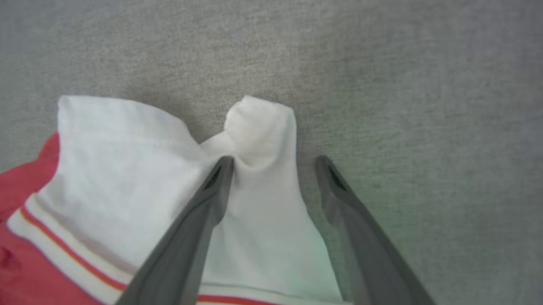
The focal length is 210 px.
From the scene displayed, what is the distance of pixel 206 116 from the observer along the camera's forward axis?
0.11 m

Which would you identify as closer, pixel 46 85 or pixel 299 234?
pixel 299 234

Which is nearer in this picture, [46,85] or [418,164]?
[418,164]

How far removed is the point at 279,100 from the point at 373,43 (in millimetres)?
51

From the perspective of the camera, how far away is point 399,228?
0.10 m

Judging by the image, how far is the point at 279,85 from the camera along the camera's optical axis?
4.13 inches

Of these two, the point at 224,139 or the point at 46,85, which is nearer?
the point at 224,139

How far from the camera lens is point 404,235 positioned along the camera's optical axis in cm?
10.5

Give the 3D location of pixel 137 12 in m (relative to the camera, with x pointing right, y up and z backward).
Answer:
(-0.075, 0.078, -0.114)

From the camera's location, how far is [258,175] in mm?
104

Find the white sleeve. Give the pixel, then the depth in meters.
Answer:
(255,203), 0.107 meters

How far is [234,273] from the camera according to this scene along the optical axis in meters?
0.10

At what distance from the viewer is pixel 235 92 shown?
109 mm

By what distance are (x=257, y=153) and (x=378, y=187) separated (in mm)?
63

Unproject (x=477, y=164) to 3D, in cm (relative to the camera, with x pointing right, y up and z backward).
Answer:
(9.9, -0.7, -9.6)

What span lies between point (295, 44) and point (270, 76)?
0.064ft

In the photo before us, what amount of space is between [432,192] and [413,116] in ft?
0.13

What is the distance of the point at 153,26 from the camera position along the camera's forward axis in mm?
113
